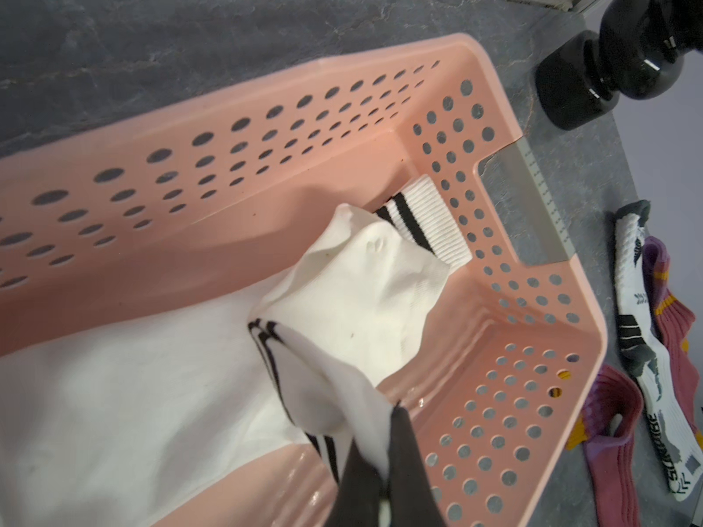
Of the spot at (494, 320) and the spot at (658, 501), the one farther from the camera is the spot at (658, 501).
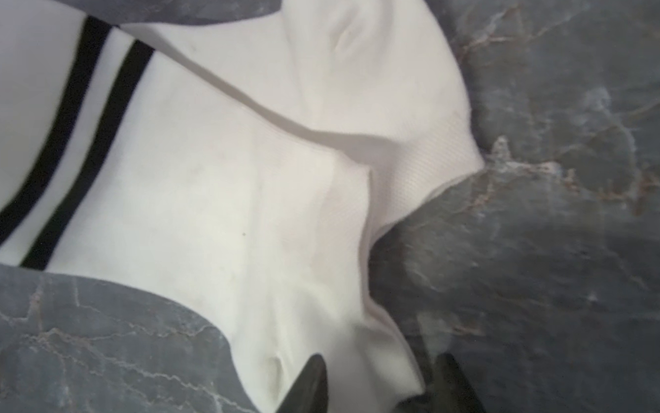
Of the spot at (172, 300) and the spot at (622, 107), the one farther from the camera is the spot at (172, 300).
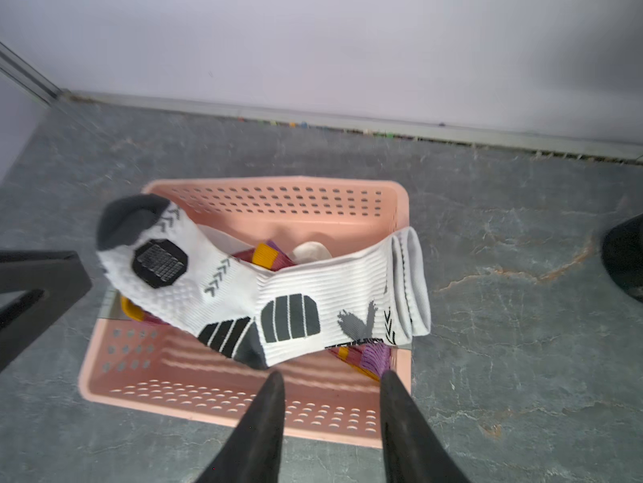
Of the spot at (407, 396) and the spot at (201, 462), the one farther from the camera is the spot at (201, 462).
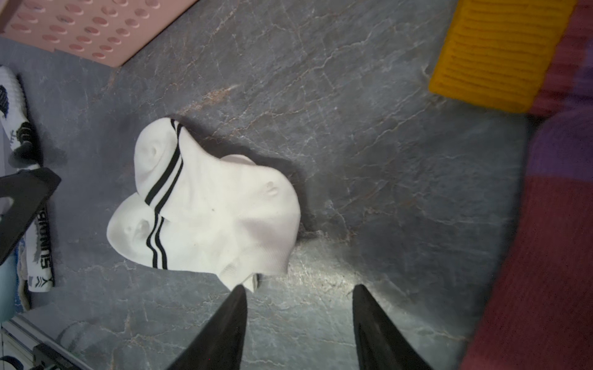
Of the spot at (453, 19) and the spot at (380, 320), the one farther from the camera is the spot at (453, 19).
